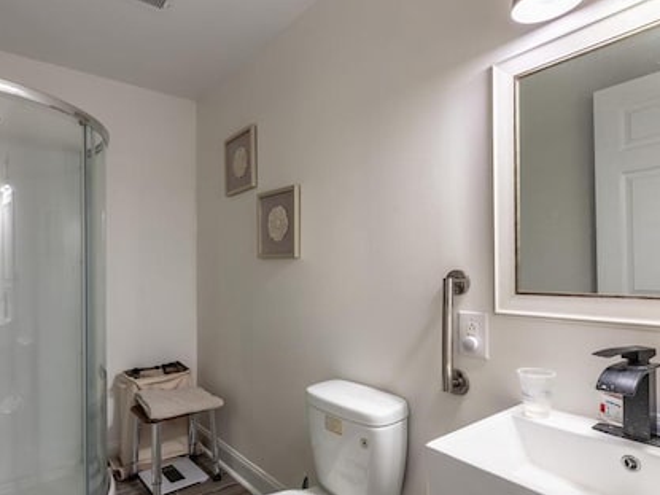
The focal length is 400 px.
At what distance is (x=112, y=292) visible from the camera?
244 cm

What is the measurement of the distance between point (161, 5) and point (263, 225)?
3.61 ft

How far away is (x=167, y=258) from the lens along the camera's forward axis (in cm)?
267

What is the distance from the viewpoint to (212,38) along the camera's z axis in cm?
212

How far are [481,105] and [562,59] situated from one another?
0.22 meters

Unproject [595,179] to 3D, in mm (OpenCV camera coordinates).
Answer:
(673, -169, 1081)

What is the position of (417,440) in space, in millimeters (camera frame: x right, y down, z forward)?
(298, 672, 1355)

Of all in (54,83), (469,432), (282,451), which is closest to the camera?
(469,432)

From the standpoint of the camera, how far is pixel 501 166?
3.95ft

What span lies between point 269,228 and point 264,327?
53 centimetres

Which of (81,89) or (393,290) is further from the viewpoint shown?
(81,89)

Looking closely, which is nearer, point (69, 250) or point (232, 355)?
point (69, 250)

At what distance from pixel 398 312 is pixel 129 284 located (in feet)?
6.20

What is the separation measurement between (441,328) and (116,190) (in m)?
2.19

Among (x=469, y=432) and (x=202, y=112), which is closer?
(x=469, y=432)

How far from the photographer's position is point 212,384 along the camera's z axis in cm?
254

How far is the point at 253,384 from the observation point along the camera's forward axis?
85.2 inches

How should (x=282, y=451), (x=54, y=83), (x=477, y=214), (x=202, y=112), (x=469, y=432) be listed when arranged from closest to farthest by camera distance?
(x=469, y=432) → (x=477, y=214) → (x=282, y=451) → (x=54, y=83) → (x=202, y=112)

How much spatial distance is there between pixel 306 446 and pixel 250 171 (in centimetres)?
147

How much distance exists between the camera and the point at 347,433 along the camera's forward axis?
4.43 feet

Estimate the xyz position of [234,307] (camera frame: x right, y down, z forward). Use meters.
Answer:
(-0.59, 0.38, 2.37)

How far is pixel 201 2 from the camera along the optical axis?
6.06 ft

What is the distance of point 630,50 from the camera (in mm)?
1028
